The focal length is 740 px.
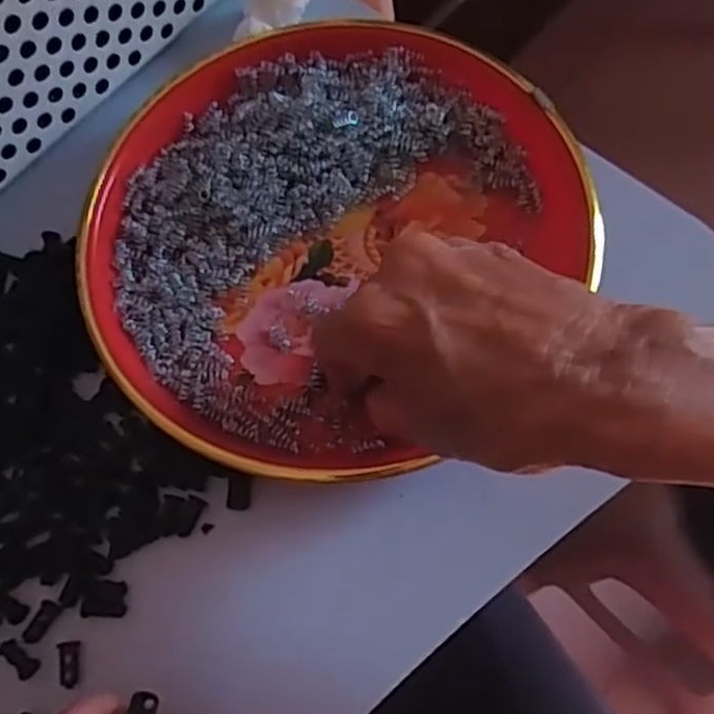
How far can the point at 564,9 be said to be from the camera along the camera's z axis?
4.934ft

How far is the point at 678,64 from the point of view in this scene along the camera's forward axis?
160.2cm

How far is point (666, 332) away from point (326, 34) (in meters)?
0.24

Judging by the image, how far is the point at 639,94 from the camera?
164.1 cm

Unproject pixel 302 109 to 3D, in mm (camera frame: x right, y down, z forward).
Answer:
(-25, -114, 344)

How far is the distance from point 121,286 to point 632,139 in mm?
1630

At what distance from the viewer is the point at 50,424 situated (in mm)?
321

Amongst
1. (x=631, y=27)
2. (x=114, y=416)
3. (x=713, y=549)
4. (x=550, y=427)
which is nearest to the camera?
(x=550, y=427)

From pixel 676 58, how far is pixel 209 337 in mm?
1604

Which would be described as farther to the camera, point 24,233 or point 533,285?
point 24,233

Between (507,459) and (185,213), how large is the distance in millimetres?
198

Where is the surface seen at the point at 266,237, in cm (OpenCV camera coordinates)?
(-4.1, -5.4, 34.0)

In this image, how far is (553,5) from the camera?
149.0cm

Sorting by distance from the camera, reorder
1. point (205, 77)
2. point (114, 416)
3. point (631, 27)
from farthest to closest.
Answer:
point (631, 27), point (205, 77), point (114, 416)

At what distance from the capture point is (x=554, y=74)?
62.05 inches

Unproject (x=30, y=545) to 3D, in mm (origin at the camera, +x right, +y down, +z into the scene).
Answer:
(-133, 77, 303)

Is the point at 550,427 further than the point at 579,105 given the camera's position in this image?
No

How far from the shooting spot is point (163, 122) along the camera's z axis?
353 mm

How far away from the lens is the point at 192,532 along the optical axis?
0.989 ft

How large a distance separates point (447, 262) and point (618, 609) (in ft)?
2.71

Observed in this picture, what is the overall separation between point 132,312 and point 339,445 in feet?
0.35

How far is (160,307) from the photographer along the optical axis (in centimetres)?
32.8

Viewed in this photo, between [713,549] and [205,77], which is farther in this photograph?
[713,549]
